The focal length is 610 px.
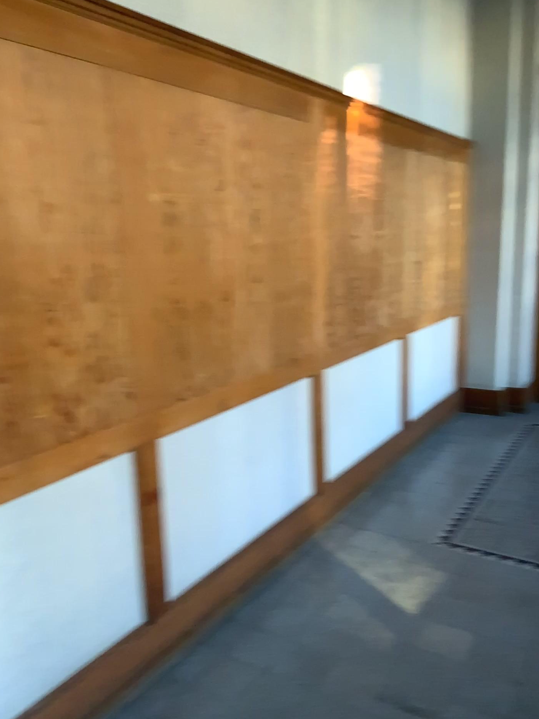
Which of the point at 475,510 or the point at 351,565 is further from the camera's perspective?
the point at 475,510

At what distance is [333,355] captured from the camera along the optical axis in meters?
3.37

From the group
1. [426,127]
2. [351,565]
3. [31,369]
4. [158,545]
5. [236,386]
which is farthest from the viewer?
[426,127]

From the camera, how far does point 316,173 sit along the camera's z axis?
9.94ft

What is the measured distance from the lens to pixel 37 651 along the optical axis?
1.85 metres

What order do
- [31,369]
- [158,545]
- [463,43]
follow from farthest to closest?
[463,43] > [158,545] > [31,369]

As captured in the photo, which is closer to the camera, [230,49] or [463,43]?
[230,49]

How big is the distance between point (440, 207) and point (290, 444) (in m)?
2.56

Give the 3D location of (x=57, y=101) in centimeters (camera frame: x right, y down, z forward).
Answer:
(-59, -72, 171)

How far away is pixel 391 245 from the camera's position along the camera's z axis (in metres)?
3.92

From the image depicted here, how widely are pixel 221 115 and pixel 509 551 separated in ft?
7.96

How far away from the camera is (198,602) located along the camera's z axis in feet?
8.19

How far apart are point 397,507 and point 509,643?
1.21 meters

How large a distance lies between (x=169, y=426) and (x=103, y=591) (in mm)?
598

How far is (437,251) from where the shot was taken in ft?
15.4

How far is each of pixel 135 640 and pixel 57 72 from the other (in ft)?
6.13

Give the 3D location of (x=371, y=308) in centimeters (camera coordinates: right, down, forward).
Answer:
(62, -31, 375)

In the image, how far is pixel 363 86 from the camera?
3.42 meters

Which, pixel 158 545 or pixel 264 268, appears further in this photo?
pixel 264 268

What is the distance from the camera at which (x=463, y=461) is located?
422 centimetres

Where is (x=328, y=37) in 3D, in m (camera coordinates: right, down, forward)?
(0.30, -1.62, 3.08)

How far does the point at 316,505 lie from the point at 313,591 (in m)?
0.63

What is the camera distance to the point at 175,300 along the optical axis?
2.22m
